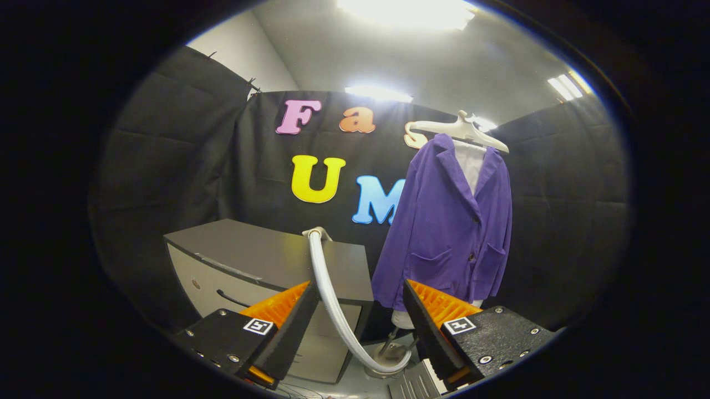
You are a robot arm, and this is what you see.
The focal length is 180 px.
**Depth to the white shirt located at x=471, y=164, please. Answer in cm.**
Approx. 47.1 cm.

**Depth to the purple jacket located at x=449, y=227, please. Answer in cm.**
Approx. 45.7 cm.

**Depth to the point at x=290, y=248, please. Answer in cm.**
Approx. 44.4 cm.

